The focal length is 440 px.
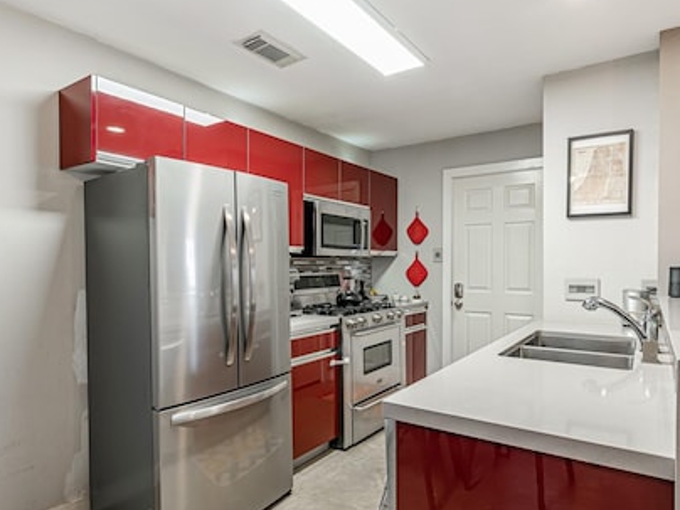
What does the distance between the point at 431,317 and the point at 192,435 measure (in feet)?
9.00

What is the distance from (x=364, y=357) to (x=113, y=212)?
6.37ft

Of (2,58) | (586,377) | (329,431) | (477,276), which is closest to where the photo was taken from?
(586,377)

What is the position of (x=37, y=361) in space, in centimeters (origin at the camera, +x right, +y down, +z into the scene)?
(-144, 51, 213)

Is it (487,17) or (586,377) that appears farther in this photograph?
(487,17)

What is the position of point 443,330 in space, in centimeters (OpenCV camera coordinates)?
(97, 71, 417)

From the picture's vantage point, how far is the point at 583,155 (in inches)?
106

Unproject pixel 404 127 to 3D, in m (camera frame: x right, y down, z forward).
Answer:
(0.57, -1.12, 3.90)

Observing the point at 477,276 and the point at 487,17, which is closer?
the point at 487,17

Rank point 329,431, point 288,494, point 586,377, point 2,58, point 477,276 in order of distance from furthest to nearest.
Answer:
point 477,276 → point 329,431 → point 288,494 → point 2,58 → point 586,377

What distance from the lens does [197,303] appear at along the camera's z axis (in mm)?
2030

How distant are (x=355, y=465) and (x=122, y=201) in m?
2.10

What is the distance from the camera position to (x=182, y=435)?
6.42ft

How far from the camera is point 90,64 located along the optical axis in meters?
2.34

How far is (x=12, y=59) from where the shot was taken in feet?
6.76

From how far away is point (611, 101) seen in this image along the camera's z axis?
8.55ft

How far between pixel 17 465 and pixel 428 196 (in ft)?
11.9

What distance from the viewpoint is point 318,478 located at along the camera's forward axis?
268 cm

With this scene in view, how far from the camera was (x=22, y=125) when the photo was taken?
209cm

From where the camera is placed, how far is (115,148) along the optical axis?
2150mm

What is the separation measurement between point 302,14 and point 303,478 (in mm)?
2541

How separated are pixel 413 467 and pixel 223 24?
211 cm

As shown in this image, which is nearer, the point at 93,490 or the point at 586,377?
the point at 586,377
